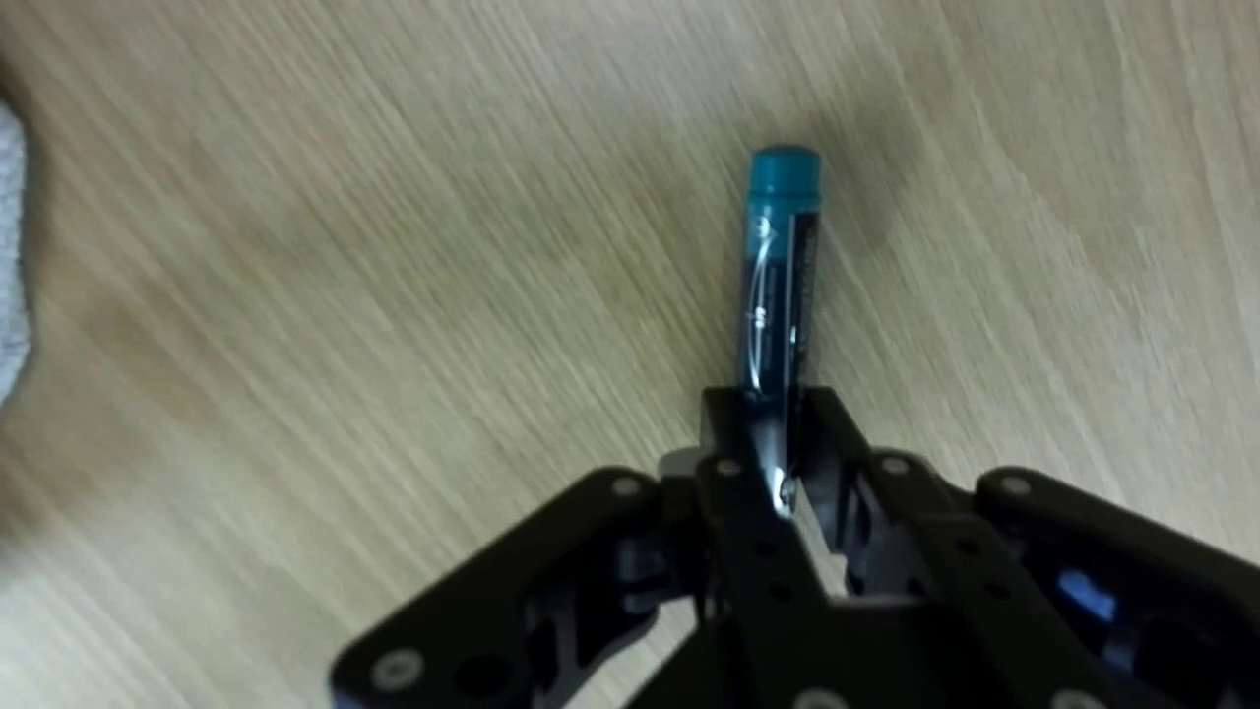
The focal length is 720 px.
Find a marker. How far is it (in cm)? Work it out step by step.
Position in the image: (781, 220)
Endpoints: (740, 326), (808, 332)
Apparent span = sqrt((808 - 740)^2 + (332 - 326)^2) = 68 px
Physical span: about 1.4 cm
Depth = focal length * physical span / apparent span = 720 * 1.4 / 68 = 14.8 cm
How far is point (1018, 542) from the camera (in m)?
0.11
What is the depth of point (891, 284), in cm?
16.5
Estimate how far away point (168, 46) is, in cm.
14.5
